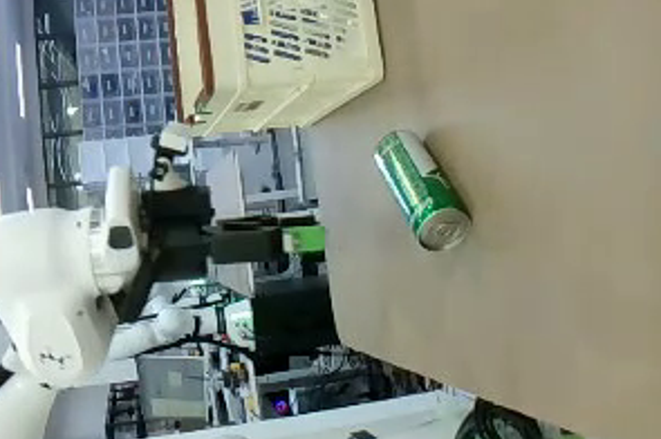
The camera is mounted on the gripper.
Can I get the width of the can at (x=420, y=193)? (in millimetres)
around 51 mm
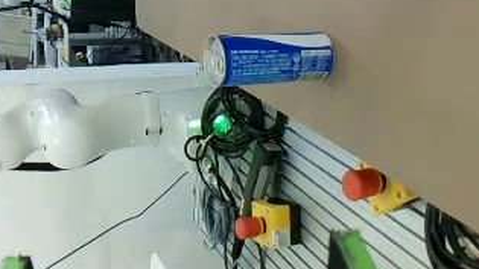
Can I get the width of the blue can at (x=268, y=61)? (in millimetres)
around 49 mm
